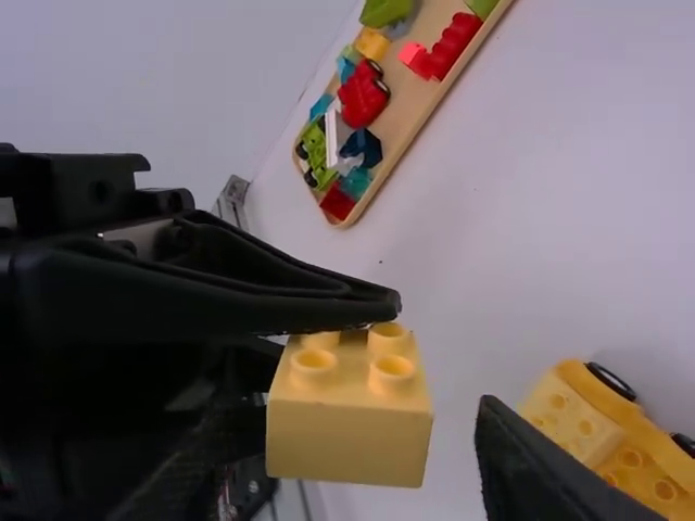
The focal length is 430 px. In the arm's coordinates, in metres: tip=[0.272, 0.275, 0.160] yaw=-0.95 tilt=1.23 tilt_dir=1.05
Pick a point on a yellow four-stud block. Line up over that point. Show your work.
Yellow four-stud block: pixel (348, 443)
Where the gripper would land: (352, 421)
Error right in the picture ≈ 0.006 m
Error up in the picture ≈ -0.007 m
Picture right, in the arm's axes = (cos(yaw), sin(yaw)) = (cos(-0.95), sin(-0.95)) = (0.582, -0.813)
Picture up, in the arm's axes = (-sin(yaw), cos(yaw)) = (0.813, 0.582)
Move = error right × picture right + error up × picture up = 0.006 × (0.582, -0.813) + (-0.007) × (0.813, 0.582) = (-0.002, -0.009) m
Target = tip + move = (0.272, 0.275) + (-0.002, -0.009) = (0.270, 0.266) m
Distance to move = √((-0.002)² + (-0.009)²) = 0.009 m
Lined up before moving (within 0.02 m)? 0.009 < 0.02, so yes
